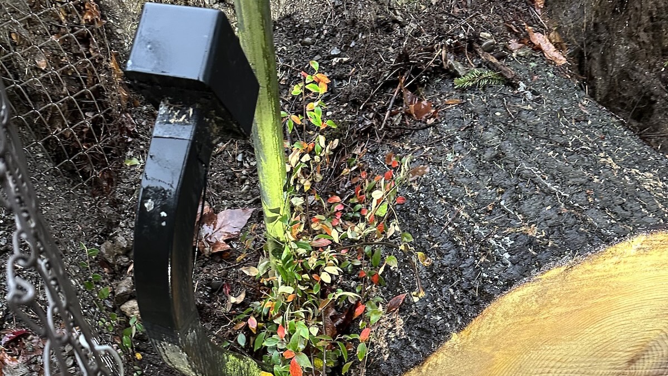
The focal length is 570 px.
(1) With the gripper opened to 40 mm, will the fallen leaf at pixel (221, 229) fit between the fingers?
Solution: No.
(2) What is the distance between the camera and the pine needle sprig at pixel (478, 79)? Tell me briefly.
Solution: Around 1114 mm.
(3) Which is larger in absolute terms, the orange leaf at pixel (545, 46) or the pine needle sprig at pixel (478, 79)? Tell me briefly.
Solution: The orange leaf, I'd say.
